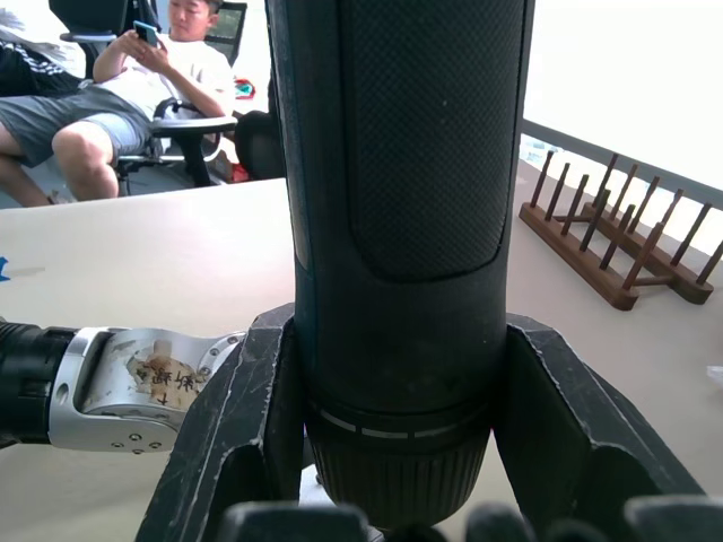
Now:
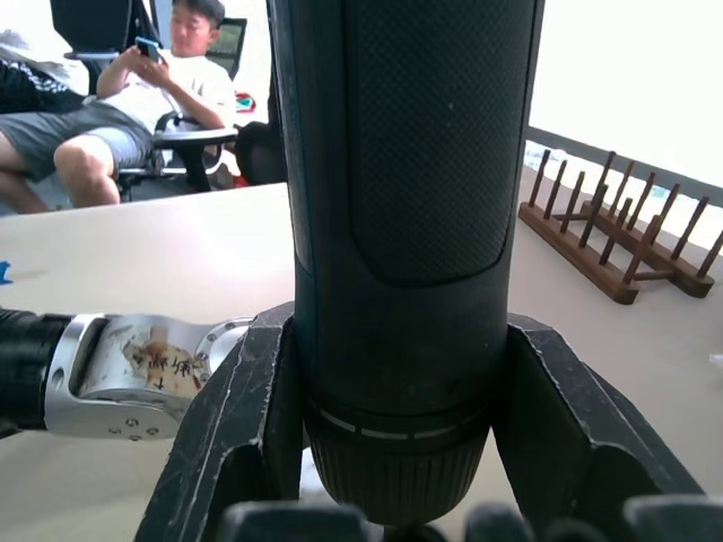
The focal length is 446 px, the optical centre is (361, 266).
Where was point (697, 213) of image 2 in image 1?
[700, 218]
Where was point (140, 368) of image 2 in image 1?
[144, 383]
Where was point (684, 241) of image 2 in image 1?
[685, 246]
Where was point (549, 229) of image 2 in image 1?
[550, 231]
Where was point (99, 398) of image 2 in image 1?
[103, 413]
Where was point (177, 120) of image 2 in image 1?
[176, 106]
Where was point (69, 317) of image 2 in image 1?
[73, 331]
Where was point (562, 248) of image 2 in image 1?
[562, 251]
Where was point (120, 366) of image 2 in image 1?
[124, 381]
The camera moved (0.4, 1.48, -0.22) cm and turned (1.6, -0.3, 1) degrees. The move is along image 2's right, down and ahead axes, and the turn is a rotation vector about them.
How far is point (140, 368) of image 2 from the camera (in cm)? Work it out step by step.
In image 1: (144, 383)
Lens distortion: small
Corrected for the turn = (144, 383) rotated by (-1.6, 0.3, -1) degrees = (147, 400)
Parallax in y = 400 - 368 = 32 px
Pixels from centre = 400 - 266 = 134 px
Depth = (focal length · move down - pixels from centre · move ahead) / parallax = (446 · 1.48 - 134 · (-0.22)) / 32 = (660.08 - (-29.48)) / 32 = 689.56 / 32 = 21.5 cm
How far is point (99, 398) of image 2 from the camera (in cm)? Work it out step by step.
In image 1: (103, 413)
Lens distortion: small
Corrected for the turn = (103, 413) rotated by (-1.6, 0.3, -1) degrees = (106, 431)
Parallax in y = 431 - 398 = 33 px
Pixels from centre = 431 - 266 = 165 px
Depth = (focal length · move down - pixels from centre · move ahead) / parallax = (446 · 1.48 - 165 · (-0.22)) / 33 = (660.08 - (-36.3)) / 33 = 696.38 / 33 = 21.1 cm
